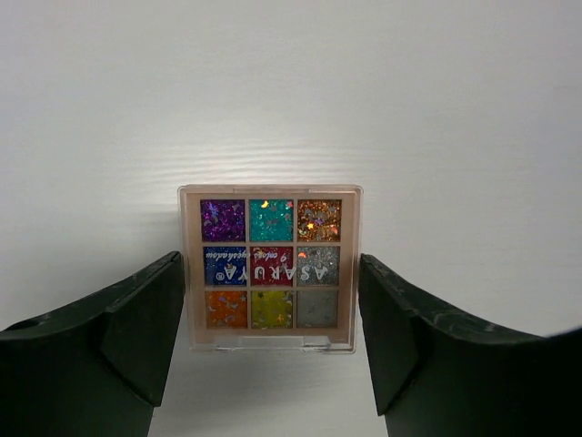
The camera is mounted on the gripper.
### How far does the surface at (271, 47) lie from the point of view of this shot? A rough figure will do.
approximately 21 centimeters

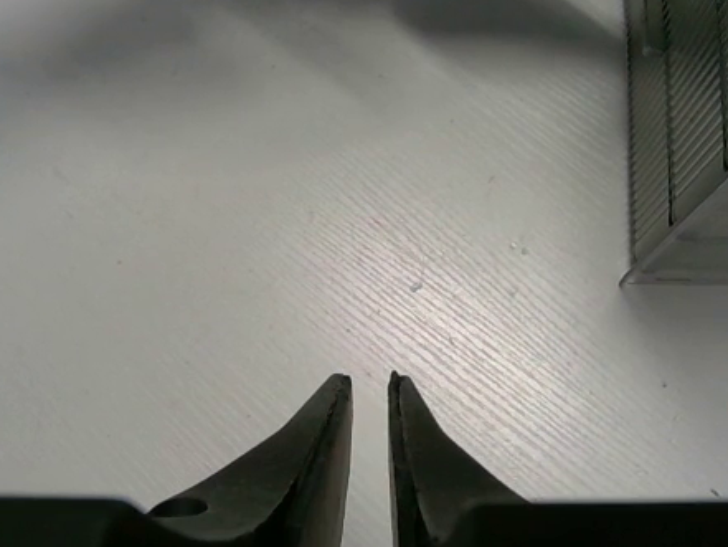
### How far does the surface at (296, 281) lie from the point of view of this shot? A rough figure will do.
approximately 33 centimeters

